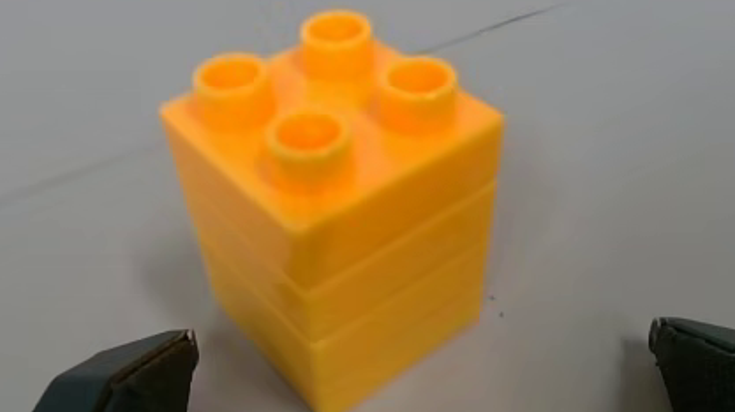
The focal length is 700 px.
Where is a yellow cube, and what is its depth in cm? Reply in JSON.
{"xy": [334, 252], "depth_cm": 8.2}
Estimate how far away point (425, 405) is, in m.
0.105
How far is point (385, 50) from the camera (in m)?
0.095
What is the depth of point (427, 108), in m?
0.082
